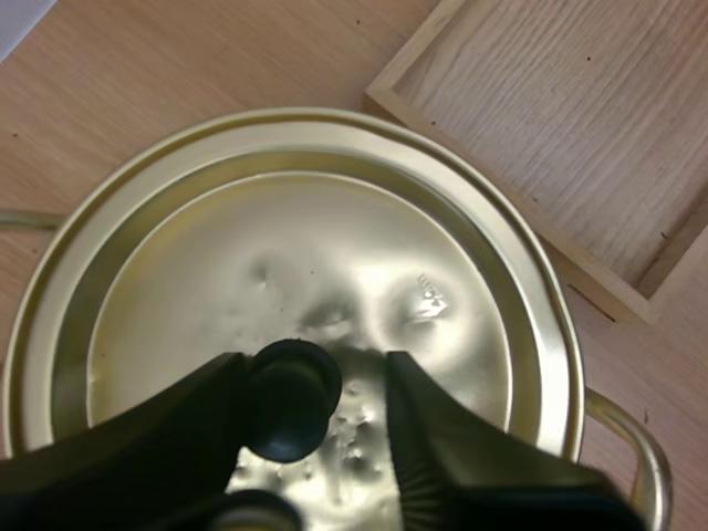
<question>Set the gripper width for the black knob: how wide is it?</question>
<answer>roughly 2.4 cm</answer>
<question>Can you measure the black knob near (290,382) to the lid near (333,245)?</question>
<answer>roughly 4.3 cm</answer>
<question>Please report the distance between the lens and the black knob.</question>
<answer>roughly 11.4 cm</answer>
